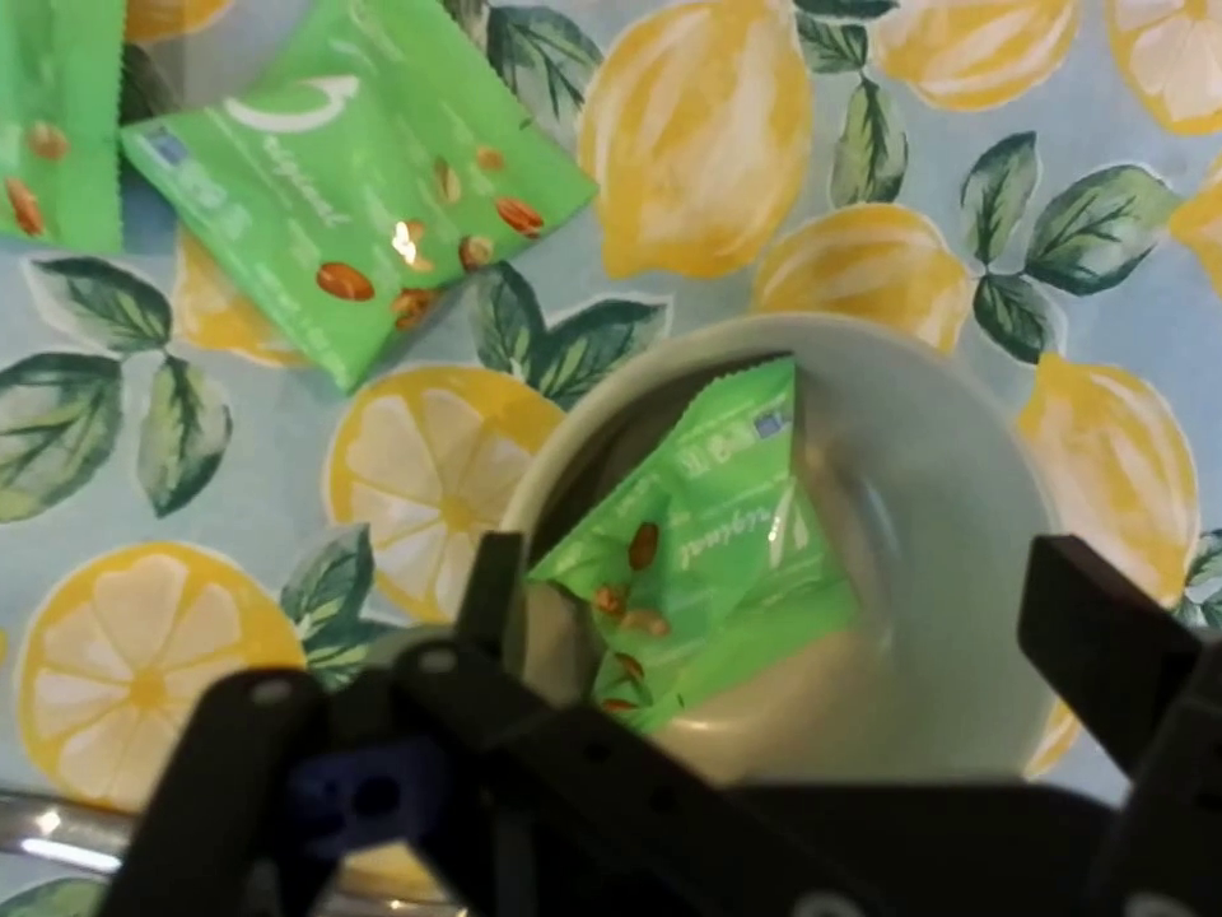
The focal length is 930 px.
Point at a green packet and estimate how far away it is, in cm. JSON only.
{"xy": [365, 180], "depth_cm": 23.7}
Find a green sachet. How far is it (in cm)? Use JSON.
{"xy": [699, 562], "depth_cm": 24.4}
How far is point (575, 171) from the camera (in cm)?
26.6
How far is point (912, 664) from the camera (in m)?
0.263
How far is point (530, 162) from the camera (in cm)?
26.3
